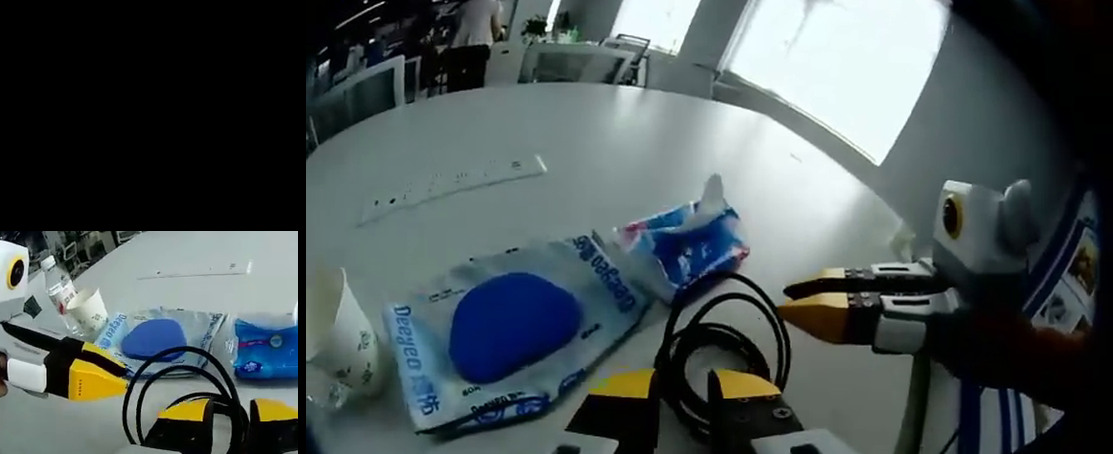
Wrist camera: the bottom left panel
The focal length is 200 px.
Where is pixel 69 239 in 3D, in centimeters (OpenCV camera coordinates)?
(-242.5, -256.4, 480.6)

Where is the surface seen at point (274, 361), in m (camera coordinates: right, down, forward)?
(0.129, 0.024, 0.185)

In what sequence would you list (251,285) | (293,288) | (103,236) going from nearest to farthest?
(293,288)
(251,285)
(103,236)

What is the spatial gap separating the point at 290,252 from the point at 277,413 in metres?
0.467

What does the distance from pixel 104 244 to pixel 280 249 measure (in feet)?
14.836

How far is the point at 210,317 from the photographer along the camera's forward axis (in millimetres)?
296

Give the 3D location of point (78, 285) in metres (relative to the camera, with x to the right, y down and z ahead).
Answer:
(-0.304, -0.208, 0.779)

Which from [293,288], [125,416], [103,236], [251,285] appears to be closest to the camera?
[125,416]

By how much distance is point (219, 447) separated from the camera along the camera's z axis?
17.9 centimetres

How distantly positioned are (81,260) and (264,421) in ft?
17.766

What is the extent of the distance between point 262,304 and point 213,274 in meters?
0.164

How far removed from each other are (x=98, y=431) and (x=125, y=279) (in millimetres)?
461

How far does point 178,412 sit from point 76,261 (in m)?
5.231

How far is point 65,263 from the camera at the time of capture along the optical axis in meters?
4.417

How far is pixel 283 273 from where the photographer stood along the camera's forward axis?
1.051ft

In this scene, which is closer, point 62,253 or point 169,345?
point 169,345

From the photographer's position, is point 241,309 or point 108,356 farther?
point 241,309

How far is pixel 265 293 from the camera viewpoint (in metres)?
0.302

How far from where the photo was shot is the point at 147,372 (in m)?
0.280

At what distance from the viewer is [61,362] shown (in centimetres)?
15.1

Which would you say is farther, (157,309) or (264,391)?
(157,309)

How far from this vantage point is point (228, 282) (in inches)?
14.69

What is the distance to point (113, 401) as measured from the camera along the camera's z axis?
0.932ft
